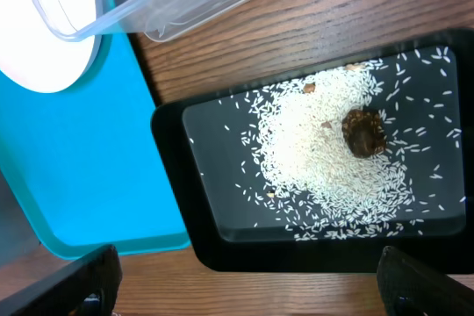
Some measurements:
the white plate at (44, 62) height off gripper centerline, wrist view ... up by 34mm
L/R of the white plate w.r.t. gripper ... left
the white plate axial distance ahead of gripper ... 274mm
fingertip-to-black tray at (457, 247) lateral offset ... right by 182mm
end effector approach distance the black tray at (457, 247) ... 120mm
